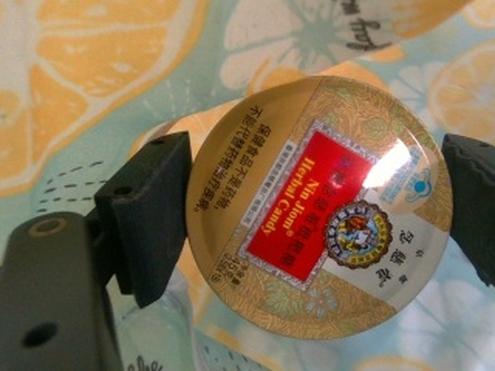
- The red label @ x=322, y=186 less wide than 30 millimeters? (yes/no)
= Yes.
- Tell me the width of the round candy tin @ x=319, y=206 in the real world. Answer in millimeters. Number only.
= 70
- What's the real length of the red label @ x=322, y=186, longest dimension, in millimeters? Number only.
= 36
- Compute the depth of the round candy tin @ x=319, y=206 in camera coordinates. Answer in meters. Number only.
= 0.088
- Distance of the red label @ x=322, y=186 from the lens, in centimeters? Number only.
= 8.8
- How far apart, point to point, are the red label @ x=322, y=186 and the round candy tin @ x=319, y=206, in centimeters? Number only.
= 0.5
